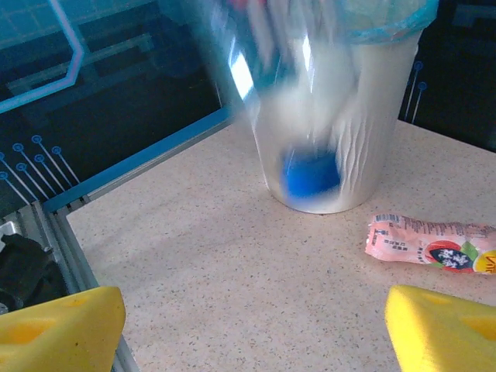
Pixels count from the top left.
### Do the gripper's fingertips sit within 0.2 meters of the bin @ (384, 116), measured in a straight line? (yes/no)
No

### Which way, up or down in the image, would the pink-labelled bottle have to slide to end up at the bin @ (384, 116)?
up

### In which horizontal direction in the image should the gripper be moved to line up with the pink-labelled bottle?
right

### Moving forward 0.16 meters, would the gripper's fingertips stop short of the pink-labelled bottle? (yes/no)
Yes

